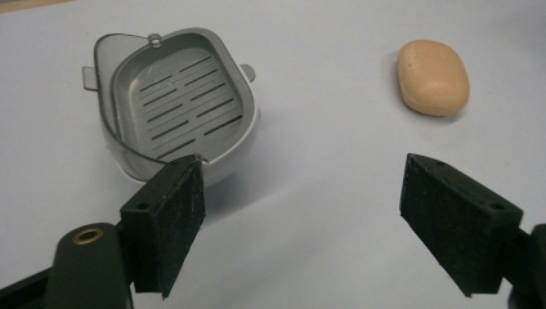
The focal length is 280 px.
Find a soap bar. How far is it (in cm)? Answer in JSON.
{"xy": [433, 77], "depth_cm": 22.8}
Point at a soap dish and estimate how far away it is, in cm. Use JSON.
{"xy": [175, 108], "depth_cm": 18.6}
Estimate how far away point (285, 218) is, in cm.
17.7
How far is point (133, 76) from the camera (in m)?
0.208
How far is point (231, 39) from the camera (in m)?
0.292
